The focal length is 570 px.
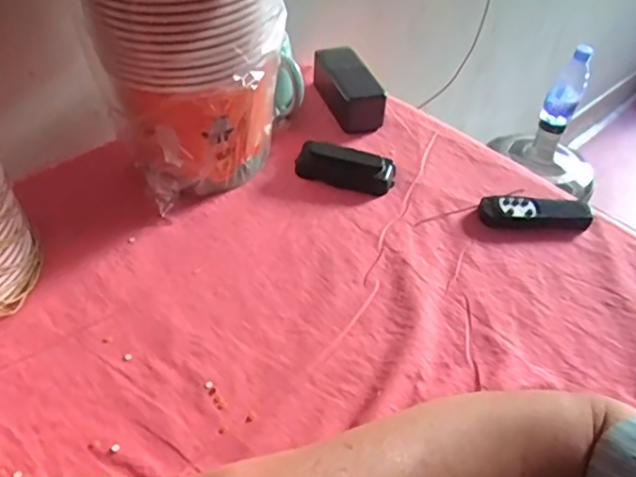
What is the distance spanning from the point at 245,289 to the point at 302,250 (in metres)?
0.074

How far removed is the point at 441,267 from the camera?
554mm

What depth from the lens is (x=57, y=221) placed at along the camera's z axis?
555mm

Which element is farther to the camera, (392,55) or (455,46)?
(392,55)

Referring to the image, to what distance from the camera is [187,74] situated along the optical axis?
1.591ft

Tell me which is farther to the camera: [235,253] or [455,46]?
[455,46]

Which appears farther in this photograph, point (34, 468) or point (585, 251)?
point (585, 251)

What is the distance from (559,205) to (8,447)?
0.553 meters

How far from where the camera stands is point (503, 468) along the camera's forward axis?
1.029 feet

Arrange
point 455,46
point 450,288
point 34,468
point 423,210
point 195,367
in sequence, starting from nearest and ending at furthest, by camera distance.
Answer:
point 34,468 → point 195,367 → point 450,288 → point 423,210 → point 455,46

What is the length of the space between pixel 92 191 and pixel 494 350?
42.2 centimetres

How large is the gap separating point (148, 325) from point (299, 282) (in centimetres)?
13.8

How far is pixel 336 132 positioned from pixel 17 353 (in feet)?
1.371

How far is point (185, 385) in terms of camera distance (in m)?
0.444

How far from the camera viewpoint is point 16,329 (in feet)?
1.559

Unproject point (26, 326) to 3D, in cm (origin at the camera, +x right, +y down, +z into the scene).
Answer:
(-24.4, 7.4, 47.8)

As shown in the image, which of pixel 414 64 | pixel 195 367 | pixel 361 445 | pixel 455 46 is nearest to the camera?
pixel 361 445

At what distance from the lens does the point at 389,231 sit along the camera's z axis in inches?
22.80

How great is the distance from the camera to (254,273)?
1.740ft

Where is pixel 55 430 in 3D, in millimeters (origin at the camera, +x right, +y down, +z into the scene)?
(-191, 139, 414)

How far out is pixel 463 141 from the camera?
0.708 m

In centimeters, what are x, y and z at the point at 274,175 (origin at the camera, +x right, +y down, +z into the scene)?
(-4.8, -7.0, 63.5)

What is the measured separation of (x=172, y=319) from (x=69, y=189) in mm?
202
